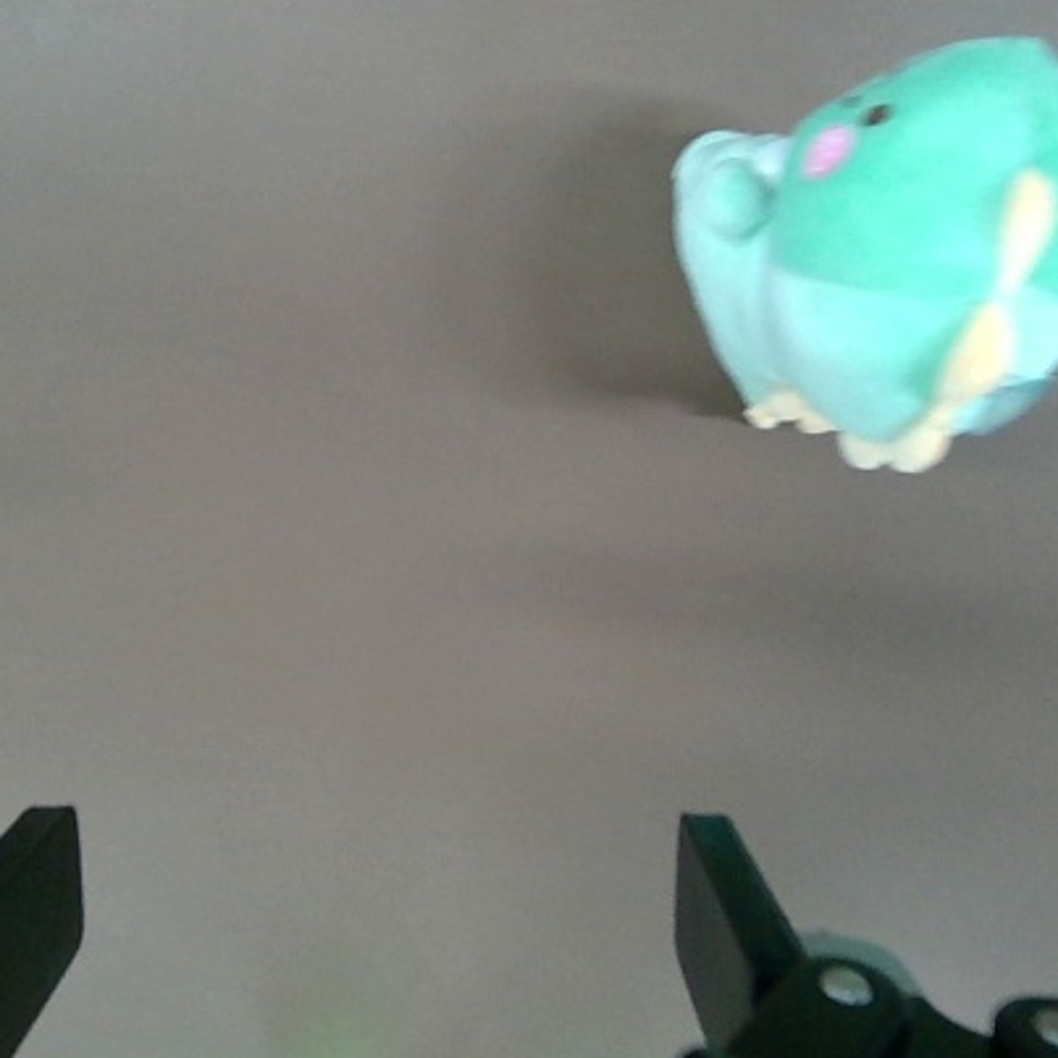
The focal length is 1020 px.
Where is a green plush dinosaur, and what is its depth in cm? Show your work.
Pixel: (909, 258)
Edge pixels: (856, 87), (984, 434)
Span in the image = √((984 − 856)² + (434 − 87)²) = 370 px
True span ≈ 11.5 cm
Depth = focal length × true span ÷ span in the image = 1020 × 11.5 ÷ 370 = 31.7 cm
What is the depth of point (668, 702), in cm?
53.6
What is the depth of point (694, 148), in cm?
43.9
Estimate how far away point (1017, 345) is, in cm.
29.3
